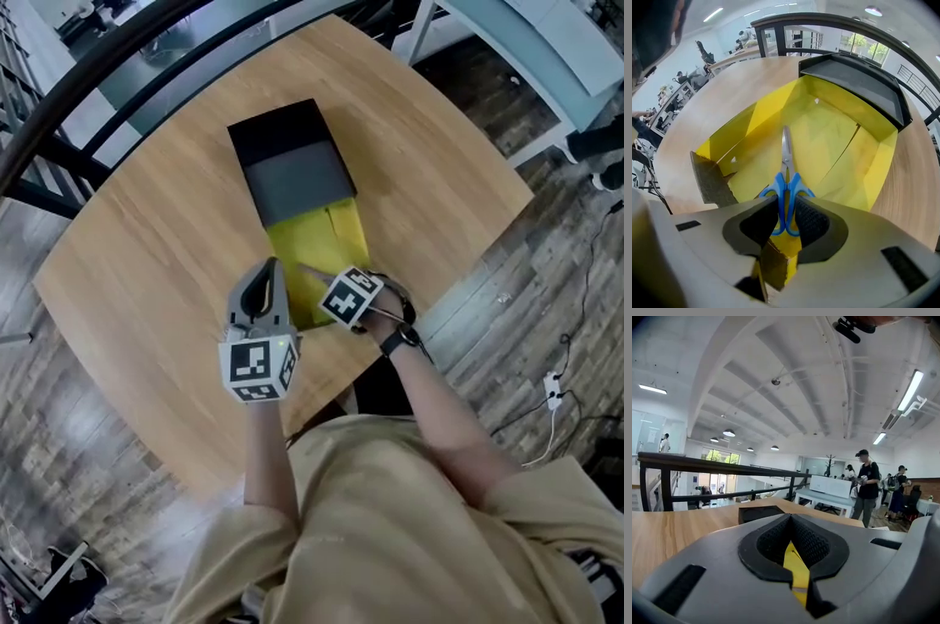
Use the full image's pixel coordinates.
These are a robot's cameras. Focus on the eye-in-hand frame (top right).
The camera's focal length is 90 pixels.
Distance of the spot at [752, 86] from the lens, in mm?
236 mm
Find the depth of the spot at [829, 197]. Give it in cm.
13.0 cm
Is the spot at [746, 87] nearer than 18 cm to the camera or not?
no
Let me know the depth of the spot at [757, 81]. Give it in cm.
24.3 cm
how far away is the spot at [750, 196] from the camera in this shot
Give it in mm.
138 mm
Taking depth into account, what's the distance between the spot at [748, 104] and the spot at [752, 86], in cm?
9.2 cm
